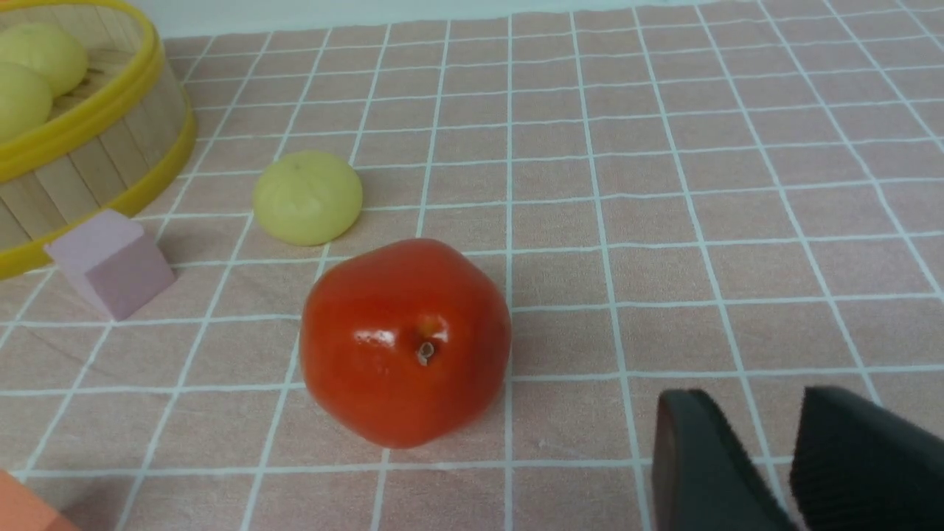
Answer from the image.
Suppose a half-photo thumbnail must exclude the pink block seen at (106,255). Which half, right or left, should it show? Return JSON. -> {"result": "right"}
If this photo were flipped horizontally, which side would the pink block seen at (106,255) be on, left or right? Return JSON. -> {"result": "right"}
